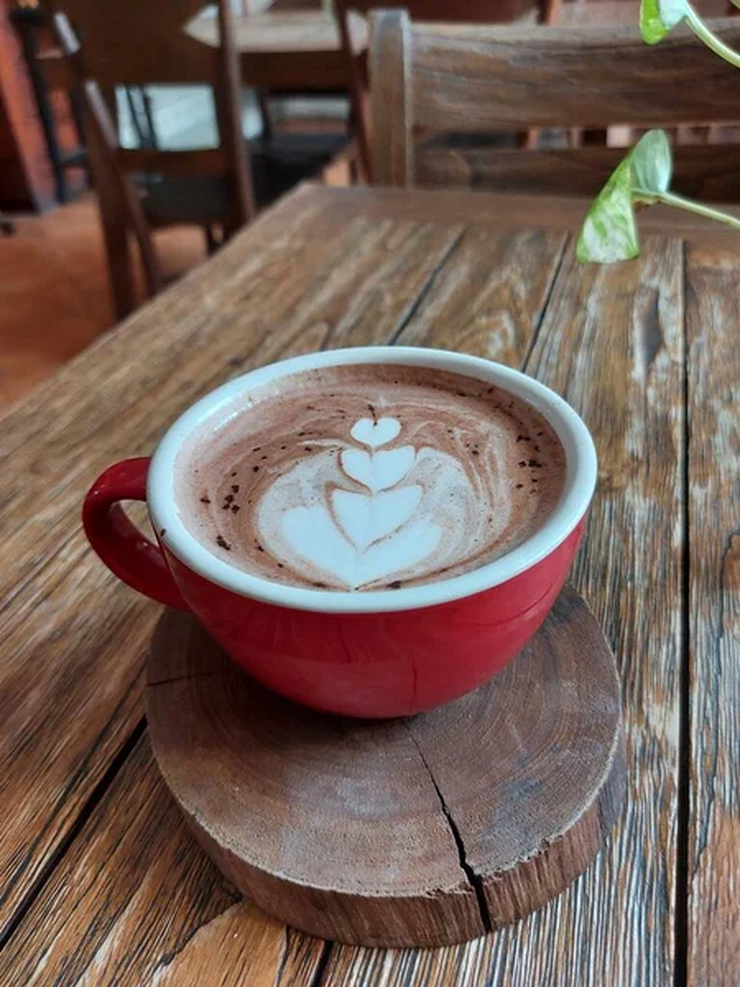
How far is the red ceramic cup from me, looking through this camera in m?
about 0.284 m

Can the hand, opened 0.3 m, get around the red ceramic cup? Write 1 for yes and 0 for no.
1

The length of the hot chocolate drink is what in m?
about 0.102 m

What's the overall length of the wood slab coaster seen at (x=397, y=788) in m?
about 0.110 m

